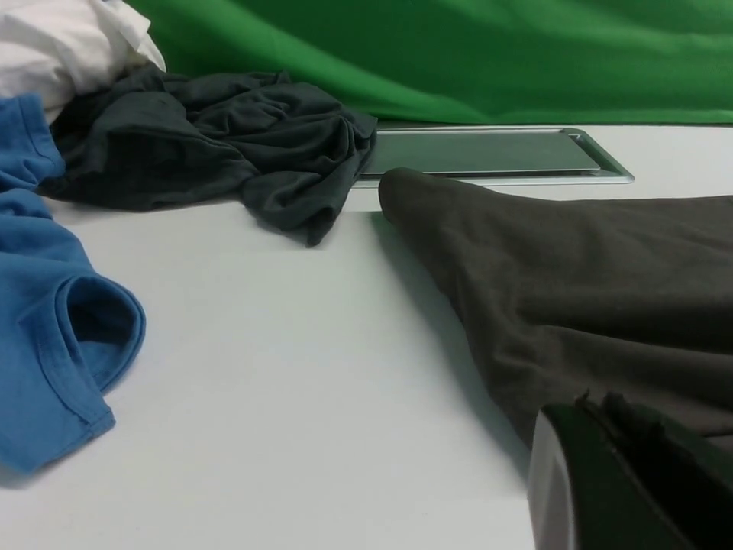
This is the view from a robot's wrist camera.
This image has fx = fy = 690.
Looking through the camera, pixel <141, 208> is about 0.485 m away.
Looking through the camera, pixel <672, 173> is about 0.595 m away.
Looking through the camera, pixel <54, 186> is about 0.483 m away.
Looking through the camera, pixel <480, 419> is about 0.335 m away.
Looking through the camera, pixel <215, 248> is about 0.451 m away.
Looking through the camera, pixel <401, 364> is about 0.365 m away.
